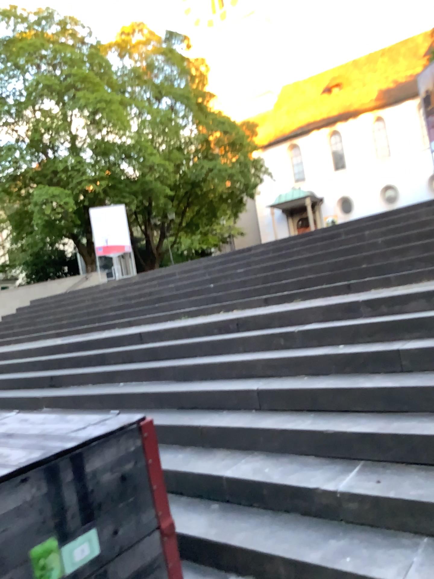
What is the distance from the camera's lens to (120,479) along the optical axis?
5.54 ft

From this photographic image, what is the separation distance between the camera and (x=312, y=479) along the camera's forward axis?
2.29 meters

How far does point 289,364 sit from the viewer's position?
3.38 meters

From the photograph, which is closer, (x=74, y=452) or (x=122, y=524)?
(x=74, y=452)

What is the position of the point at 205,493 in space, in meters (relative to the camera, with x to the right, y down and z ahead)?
(-0.06, 1.16, 2.64)

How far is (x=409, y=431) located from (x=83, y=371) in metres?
3.42

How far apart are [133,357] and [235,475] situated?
7.79ft

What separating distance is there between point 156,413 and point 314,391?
4.10 ft

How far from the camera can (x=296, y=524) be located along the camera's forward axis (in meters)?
2.17

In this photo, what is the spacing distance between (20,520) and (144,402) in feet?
8.18

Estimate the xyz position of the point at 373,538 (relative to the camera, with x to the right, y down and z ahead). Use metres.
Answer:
(0.65, 1.05, 1.96)

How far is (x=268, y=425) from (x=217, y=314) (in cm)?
218

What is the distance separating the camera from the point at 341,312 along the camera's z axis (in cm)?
375

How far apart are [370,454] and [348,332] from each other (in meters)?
1.20

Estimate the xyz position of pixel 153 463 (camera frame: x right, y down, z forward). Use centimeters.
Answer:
(-24, 69, 183)

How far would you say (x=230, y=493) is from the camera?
2.52 metres

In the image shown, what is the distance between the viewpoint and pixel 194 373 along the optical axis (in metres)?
3.82

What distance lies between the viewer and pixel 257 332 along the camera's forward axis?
162 inches

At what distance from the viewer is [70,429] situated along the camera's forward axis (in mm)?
1795
